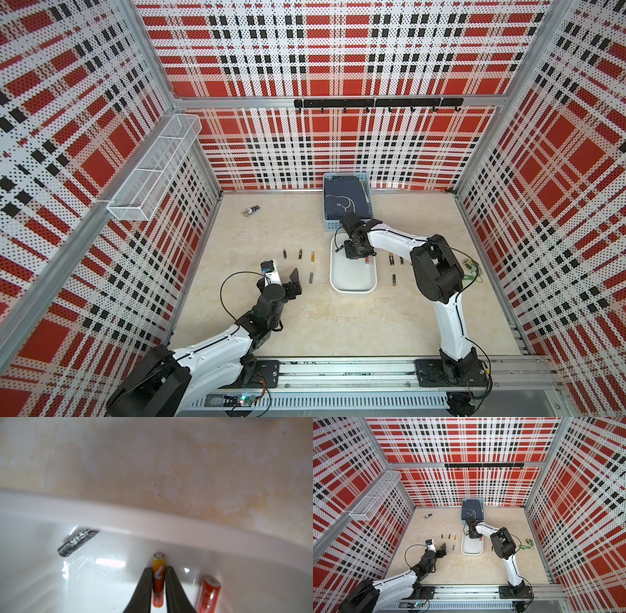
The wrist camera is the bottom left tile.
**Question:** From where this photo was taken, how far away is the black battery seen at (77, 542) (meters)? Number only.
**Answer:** 0.09

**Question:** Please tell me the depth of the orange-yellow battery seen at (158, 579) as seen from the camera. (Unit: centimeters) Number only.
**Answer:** 8

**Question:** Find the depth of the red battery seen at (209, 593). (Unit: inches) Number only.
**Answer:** 3

